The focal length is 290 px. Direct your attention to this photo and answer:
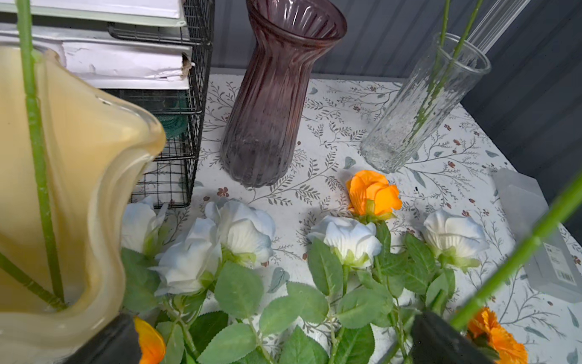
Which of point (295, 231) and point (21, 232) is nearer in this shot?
point (21, 232)

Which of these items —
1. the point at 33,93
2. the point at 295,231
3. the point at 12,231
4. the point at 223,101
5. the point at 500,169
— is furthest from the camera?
the point at 500,169

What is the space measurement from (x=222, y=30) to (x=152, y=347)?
464 mm

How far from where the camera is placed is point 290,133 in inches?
13.75

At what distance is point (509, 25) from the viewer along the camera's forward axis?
64.0 centimetres

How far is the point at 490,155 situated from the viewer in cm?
62.2

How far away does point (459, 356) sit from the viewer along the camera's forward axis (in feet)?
0.258

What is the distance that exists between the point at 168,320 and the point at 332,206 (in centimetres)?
24.9

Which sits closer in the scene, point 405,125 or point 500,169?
point 405,125

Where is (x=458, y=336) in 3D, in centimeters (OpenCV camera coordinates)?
(4.7, 4.1, 8.7)

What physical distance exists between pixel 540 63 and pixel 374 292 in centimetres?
61.0

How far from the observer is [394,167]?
1.604 ft

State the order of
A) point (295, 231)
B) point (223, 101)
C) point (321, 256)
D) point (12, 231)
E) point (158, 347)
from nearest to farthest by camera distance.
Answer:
1. point (12, 231)
2. point (158, 347)
3. point (321, 256)
4. point (295, 231)
5. point (223, 101)

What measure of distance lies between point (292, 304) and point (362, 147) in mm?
305

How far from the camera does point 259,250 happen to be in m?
0.300

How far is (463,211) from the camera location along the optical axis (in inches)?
19.80

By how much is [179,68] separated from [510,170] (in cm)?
60.9

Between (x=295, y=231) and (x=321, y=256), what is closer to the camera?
(x=321, y=256)

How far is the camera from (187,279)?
0.822 feet

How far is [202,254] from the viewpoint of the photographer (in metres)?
0.255

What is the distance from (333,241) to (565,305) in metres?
0.383

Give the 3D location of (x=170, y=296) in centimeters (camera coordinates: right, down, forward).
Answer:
(-11.7, 10.2, 27.4)

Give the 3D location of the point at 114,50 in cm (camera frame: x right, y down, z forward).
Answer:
(-13.6, -9.5, 20.6)
